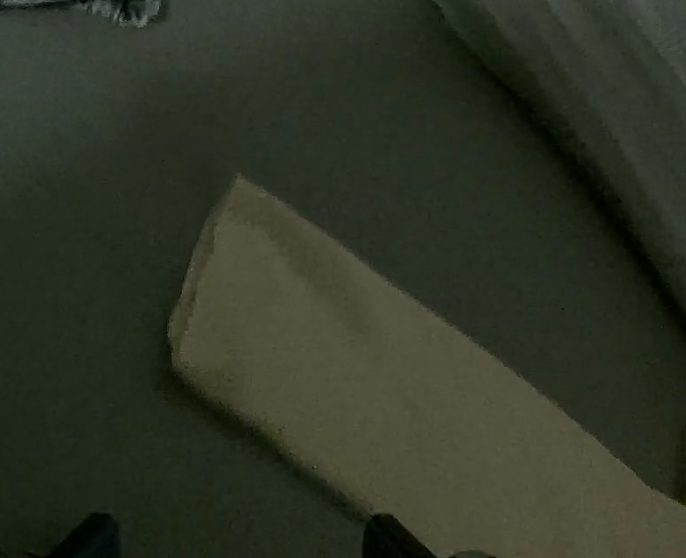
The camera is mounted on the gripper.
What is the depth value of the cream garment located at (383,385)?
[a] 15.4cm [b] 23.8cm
[b]
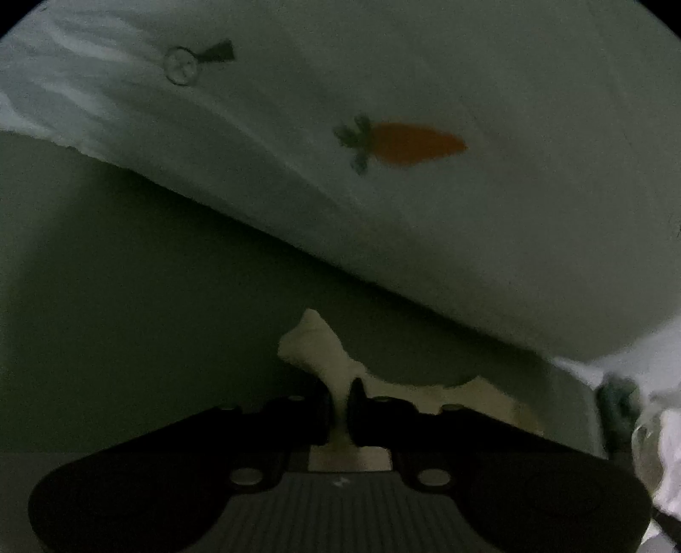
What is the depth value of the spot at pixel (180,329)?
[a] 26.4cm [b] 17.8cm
[b]
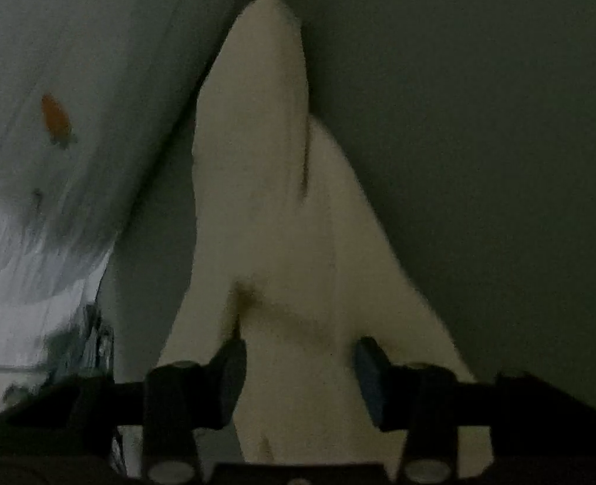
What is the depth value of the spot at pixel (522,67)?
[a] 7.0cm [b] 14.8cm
[b]
